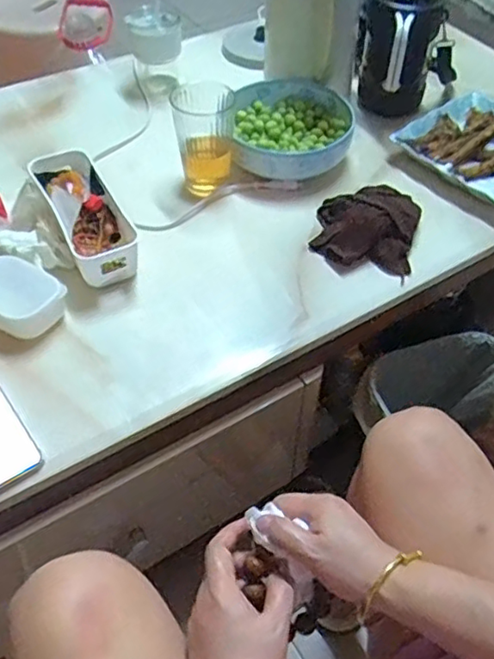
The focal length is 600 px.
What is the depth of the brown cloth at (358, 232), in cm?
81.6
